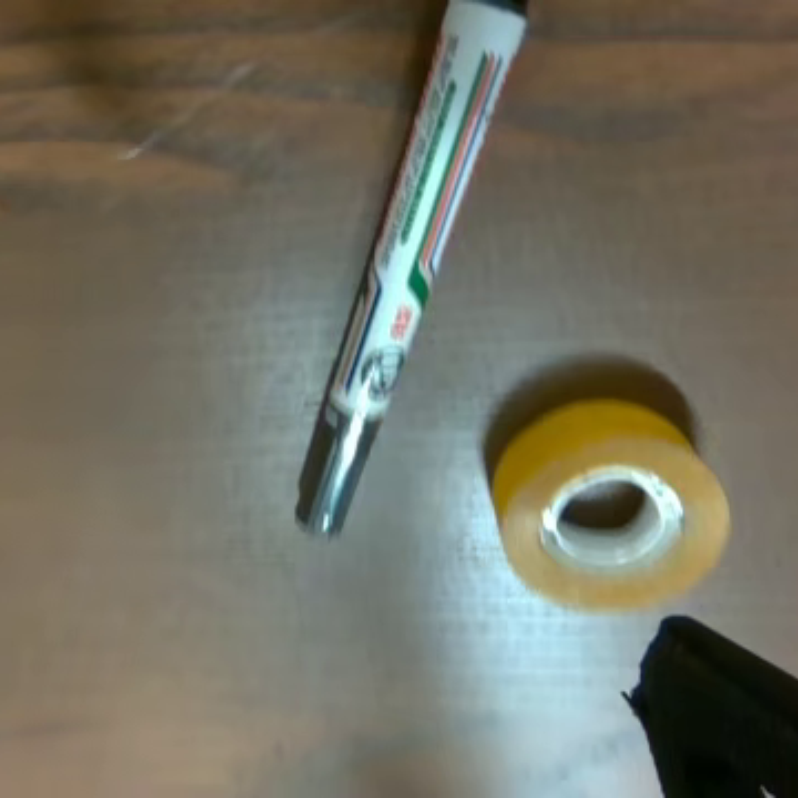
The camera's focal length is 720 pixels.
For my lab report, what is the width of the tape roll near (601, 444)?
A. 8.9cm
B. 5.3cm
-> B
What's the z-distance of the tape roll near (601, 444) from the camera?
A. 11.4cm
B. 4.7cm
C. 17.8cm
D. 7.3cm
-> C
